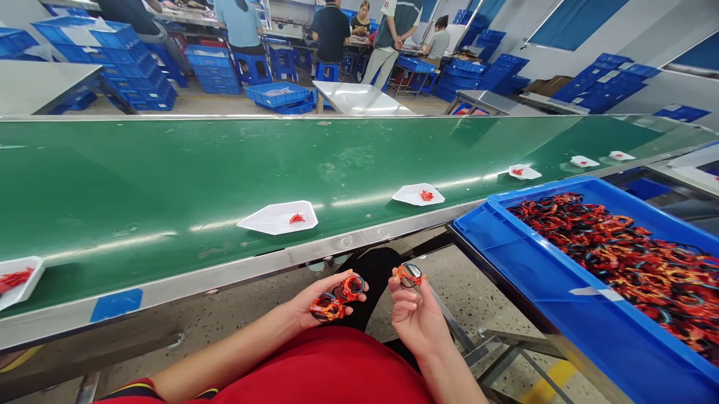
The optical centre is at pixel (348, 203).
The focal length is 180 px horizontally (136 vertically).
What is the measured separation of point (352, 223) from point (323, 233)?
0.066 meters

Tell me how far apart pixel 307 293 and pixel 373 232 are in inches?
6.96

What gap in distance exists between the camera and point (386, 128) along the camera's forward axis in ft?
2.315

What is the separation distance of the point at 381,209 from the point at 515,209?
1.043 feet

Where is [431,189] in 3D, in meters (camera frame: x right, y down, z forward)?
(0.214, -0.049, 0.451)

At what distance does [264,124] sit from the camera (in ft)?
1.914

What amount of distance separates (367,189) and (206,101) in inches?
103.26

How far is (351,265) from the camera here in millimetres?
624

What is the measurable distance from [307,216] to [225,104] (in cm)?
248.8

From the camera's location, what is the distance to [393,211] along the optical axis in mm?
409

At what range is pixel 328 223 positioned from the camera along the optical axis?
0.364m

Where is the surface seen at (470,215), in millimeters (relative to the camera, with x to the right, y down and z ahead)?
(265, 35, 379)

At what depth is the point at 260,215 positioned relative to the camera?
1.068 ft

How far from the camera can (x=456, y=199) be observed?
47.3 centimetres

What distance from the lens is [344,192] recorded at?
422mm

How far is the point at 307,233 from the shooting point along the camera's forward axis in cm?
34.6

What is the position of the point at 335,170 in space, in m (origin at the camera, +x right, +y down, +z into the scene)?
(-0.036, -0.119, 0.475)

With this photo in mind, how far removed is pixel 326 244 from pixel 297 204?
4.70 inches
